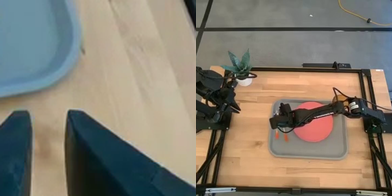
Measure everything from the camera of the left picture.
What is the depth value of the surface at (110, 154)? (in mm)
From the viewpoint of this photo, the surface at (110, 154) is 83 mm away.
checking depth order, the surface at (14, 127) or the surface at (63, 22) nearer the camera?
For the surface at (14, 127) versus the surface at (63, 22), closer to the camera is the surface at (14, 127).
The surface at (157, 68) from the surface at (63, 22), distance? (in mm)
The distance from the surface at (157, 68) to the surface at (63, 22) is 124 mm.
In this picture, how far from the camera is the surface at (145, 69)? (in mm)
Looking through the camera, the surface at (145, 69) is about 530 mm away.
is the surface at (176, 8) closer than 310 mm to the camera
nope
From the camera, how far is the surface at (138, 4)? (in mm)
The surface at (138, 4) lies at roughly 549 mm from the camera.
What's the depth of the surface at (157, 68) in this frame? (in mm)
The distance from the camera to the surface at (157, 68) is 535 mm.
